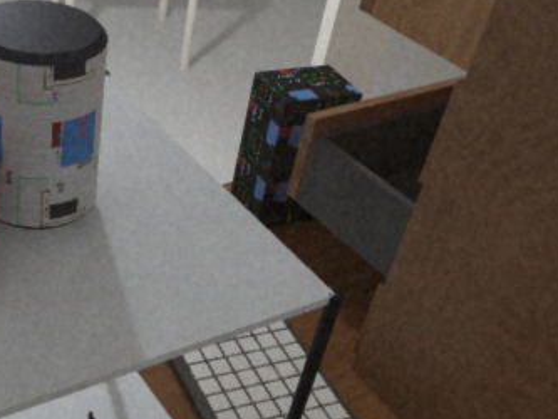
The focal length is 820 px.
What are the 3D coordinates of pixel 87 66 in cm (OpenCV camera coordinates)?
(-9.8, -7.4, 42.1)

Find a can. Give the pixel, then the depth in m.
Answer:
[37,109], 0.417 m

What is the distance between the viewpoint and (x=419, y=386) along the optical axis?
722 mm

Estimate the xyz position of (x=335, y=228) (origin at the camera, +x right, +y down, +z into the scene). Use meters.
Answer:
(0.051, 0.018, 0.775)

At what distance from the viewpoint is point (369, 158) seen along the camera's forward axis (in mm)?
834

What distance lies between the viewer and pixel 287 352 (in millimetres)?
759

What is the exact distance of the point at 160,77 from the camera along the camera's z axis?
2.624 metres

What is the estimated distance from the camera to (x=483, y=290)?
2.127 ft

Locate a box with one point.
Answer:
(280, 136)

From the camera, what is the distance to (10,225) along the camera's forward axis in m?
0.462

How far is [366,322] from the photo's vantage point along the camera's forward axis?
0.769 meters

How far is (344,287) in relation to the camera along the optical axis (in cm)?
88.4
